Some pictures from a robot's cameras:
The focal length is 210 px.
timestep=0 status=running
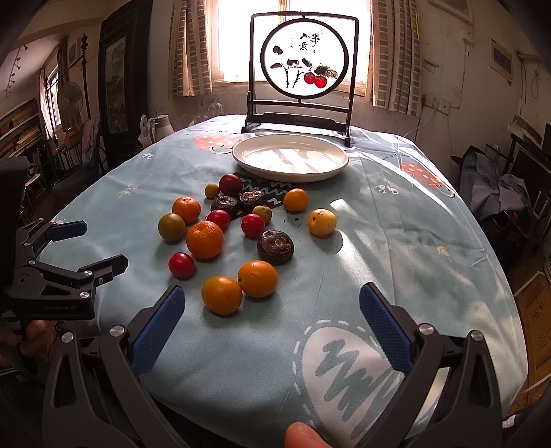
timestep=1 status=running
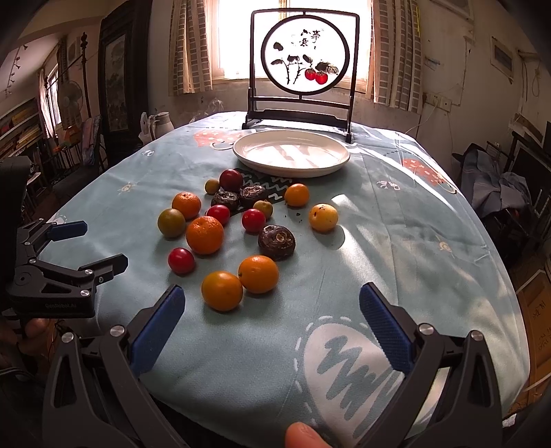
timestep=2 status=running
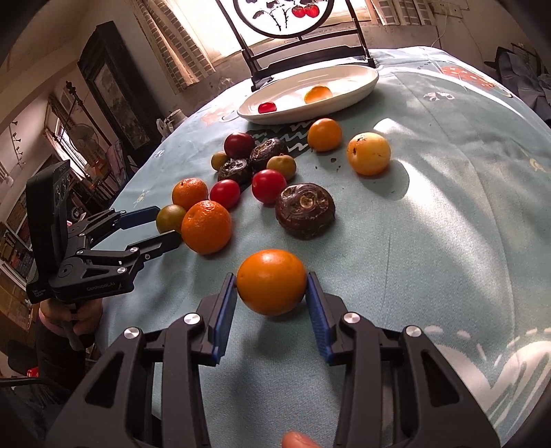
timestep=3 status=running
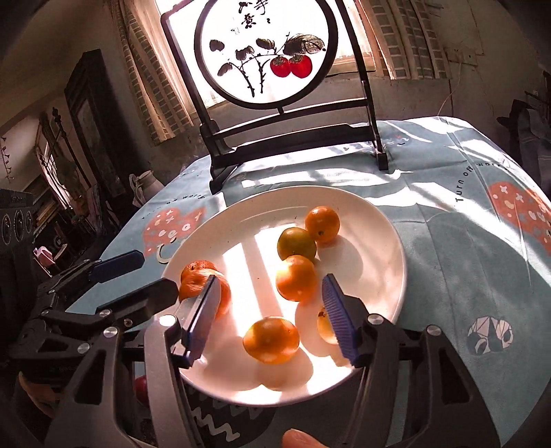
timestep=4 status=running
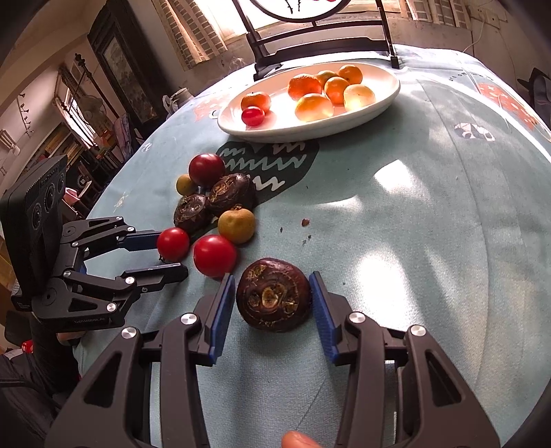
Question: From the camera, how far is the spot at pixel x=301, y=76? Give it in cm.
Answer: 22.2

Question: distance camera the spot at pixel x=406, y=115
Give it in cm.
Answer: 18.0

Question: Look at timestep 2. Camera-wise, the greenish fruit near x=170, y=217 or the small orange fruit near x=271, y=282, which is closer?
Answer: small orange fruit

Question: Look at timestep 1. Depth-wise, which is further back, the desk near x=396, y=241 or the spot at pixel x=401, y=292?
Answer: desk near x=396, y=241

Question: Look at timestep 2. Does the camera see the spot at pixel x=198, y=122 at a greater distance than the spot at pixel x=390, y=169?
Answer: yes

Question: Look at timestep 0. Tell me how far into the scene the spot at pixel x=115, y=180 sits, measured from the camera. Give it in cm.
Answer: 41.1

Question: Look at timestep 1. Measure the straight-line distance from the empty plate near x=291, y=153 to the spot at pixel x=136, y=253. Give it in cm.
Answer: 38.5

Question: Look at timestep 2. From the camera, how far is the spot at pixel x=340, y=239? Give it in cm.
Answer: 13.8

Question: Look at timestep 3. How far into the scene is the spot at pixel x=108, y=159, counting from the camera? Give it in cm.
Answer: 118.8

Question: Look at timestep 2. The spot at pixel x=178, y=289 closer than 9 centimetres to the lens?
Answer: no

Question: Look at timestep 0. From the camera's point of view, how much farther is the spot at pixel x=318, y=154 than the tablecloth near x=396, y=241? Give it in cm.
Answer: 23.8

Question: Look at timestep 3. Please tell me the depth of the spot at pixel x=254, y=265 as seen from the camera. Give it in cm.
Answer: 23.6

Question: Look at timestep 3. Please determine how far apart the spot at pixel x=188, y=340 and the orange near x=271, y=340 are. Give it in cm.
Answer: 7.3

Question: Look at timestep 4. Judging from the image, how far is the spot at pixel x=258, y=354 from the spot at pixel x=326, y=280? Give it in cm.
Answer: 6.1

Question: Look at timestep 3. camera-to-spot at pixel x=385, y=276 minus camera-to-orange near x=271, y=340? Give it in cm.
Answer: 3.3

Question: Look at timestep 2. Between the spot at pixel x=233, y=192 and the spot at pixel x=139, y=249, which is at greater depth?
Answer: spot at pixel x=233, y=192

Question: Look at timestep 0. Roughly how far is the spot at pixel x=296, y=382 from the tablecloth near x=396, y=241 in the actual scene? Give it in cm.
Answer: 22.6

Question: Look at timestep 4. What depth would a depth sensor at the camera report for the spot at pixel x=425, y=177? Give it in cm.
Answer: 13.0

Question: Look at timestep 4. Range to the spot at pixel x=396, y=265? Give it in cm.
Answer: 10.6

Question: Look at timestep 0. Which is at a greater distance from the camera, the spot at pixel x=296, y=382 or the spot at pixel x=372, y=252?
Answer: spot at pixel x=372, y=252

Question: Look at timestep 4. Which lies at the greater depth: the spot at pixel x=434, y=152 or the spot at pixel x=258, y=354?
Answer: spot at pixel x=434, y=152

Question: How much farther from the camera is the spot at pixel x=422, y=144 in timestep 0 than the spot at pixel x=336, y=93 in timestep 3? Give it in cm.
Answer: 20.9

